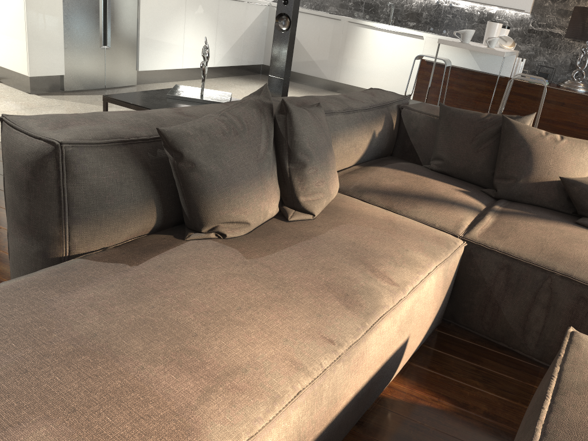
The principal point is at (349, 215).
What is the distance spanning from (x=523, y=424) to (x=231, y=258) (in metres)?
0.83

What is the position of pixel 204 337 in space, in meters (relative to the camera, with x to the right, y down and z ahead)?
(-0.30, 0.25, 1.04)

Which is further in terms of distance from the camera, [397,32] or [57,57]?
[397,32]

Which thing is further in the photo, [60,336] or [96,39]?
[96,39]

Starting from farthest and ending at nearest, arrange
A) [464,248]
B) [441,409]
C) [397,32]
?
1. [397,32]
2. [464,248]
3. [441,409]

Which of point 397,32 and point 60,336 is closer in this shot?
point 60,336

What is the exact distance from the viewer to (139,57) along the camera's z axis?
5054 millimetres

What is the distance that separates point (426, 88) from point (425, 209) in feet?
16.3

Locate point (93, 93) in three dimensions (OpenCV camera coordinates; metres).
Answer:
(-2.30, -1.10, 4.53)

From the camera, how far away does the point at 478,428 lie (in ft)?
5.02

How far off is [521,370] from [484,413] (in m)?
0.32

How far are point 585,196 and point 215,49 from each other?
5.24 meters

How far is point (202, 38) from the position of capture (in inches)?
232

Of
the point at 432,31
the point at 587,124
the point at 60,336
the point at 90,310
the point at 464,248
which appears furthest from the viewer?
the point at 432,31

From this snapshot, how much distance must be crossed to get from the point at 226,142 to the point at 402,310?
68cm

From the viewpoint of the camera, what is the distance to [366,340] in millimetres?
1231

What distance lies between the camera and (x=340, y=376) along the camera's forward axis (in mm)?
1131

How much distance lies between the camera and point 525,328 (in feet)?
6.00

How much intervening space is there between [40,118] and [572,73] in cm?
637

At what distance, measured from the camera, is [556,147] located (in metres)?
2.27

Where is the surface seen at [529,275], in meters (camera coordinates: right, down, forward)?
(0.64, 0.21, 1.79)

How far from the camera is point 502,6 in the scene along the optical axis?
251 inches

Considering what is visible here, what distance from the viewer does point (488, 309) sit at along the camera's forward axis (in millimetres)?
1880
